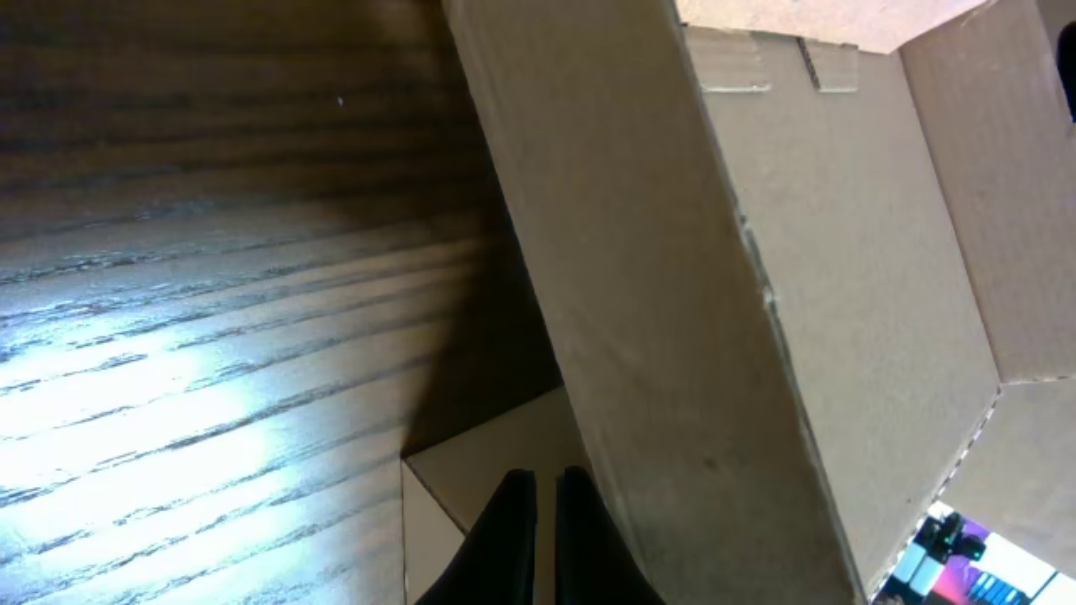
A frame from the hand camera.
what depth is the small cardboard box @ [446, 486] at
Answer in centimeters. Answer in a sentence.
It's about 13.4 cm away.

